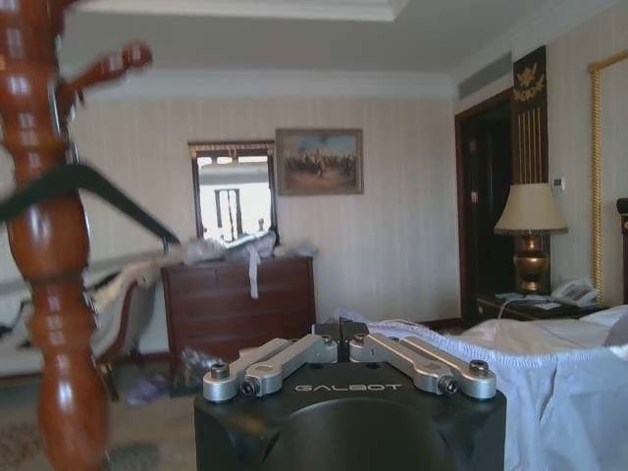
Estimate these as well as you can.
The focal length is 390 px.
Camera-wise, pixel (605, 19) or pixel (446, 145), which is closer?
It looks like pixel (605, 19) is nearer.
For this image, determine the depth of pixel (594, 125). Answer in metres. No need to be exact.
I'd say 2.3m.
What depth would a depth sensor at the camera report for pixel (388, 188)? Answer in metres. No need to be exact.
The camera is 3.8m from pixel (388, 188).
what depth is pixel (193, 82) at
Answer in metres. No need to be exact.
It's roughly 3.4m from the lens.
Determine whether pixel (590, 267) is located at a distance greater than 5m from the camera. (Y/N)
N
Depth reading at pixel (331, 173)? Answer in metres. No need to be exact.
It's about 3.6m away.
